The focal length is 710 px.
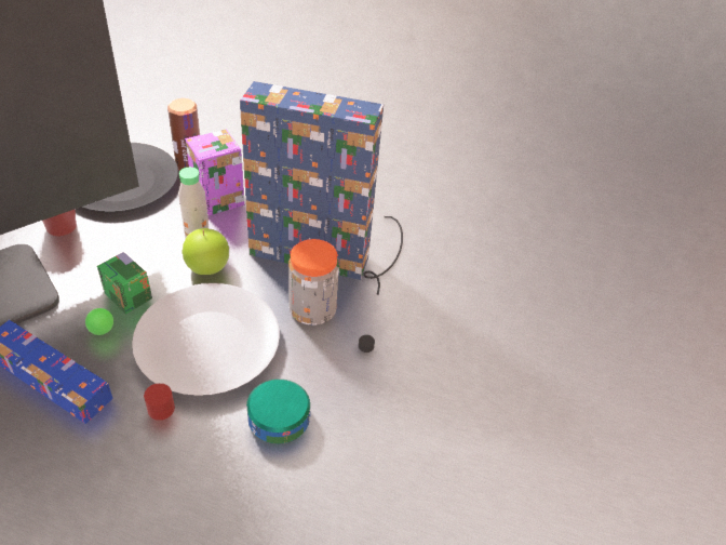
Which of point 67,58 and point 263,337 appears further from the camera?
point 263,337

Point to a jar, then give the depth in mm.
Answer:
(313, 281), 1006 mm

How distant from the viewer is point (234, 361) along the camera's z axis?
101.3 centimetres

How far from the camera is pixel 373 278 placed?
1159mm

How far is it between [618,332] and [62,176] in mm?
876

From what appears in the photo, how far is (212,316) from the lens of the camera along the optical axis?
107.2cm

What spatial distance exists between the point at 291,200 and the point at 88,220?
1.308 feet

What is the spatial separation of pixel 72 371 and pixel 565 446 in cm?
67.1

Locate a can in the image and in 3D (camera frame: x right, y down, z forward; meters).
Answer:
(183, 128), at (-0.324, -0.260, 1.256)

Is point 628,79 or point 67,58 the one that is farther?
point 628,79

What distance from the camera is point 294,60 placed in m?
1.67

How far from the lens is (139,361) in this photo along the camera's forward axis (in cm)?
98.2

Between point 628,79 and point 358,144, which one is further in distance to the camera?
point 628,79

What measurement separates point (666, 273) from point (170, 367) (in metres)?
0.82

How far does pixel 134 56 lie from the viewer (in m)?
1.63

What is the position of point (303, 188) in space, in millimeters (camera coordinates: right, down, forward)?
(-90, -125, 1053)

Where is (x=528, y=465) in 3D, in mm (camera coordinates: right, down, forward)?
(215, 251, 933)

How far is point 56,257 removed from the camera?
1144 millimetres

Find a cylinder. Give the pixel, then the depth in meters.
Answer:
[159, 401], 0.920 meters

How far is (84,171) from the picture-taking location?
1.04 meters
